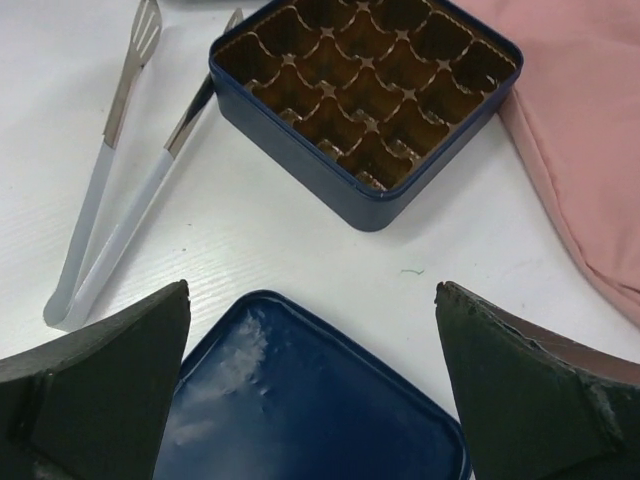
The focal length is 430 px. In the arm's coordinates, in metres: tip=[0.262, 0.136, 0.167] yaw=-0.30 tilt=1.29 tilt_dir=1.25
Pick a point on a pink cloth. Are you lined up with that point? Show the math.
Pink cloth: pixel (622, 109)
Where the gripper would land if lowered vertically: (298, 355)
Error right in the image ≈ 0.262 m
Error up in the image ≈ 0.195 m
Image right, in the arm's axes = (cos(yaw), sin(yaw)) = (cos(-0.30), sin(-0.30)) = (0.955, -0.296)
Image up, in the arm's axes = (-sin(yaw), cos(yaw)) = (0.296, 0.955)
Move = error right × image right + error up × image up = 0.262 × (0.955, -0.296) + 0.195 × (0.296, 0.955) = (0.308, 0.109) m
New position = tip + move = (0.262, 0.136) + (0.308, 0.109) = (0.570, 0.245) m
Length of the move = √(0.308² + 0.109²) = 0.327 m
Lined up (within 0.02 m)? 0.327 ≥ 0.02, so no
